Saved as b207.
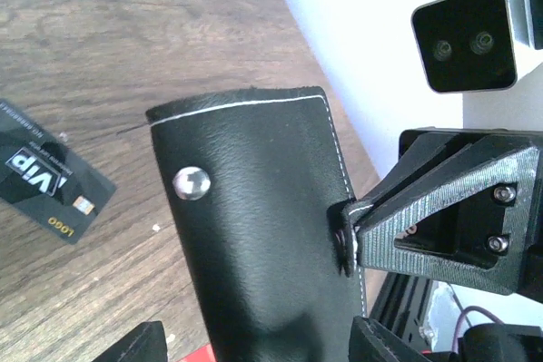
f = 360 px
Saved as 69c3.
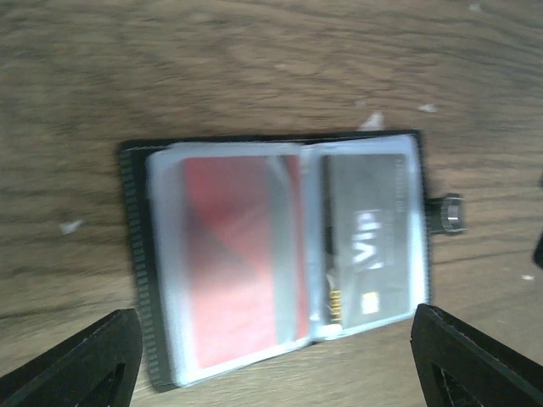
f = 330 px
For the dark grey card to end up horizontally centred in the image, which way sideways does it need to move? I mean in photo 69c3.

left

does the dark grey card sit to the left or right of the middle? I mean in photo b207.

left

